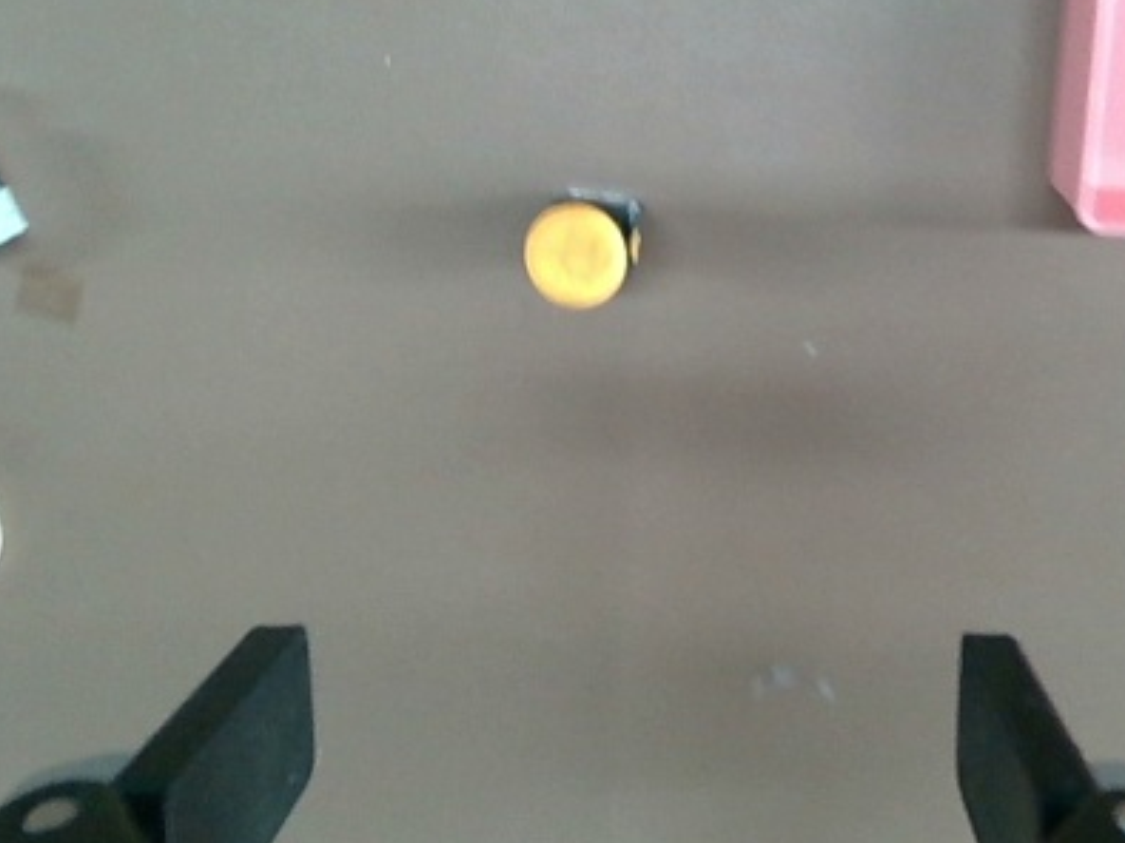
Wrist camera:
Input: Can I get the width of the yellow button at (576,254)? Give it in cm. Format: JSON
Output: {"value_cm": 4.1}
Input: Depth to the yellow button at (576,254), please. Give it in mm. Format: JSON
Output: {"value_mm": 423}
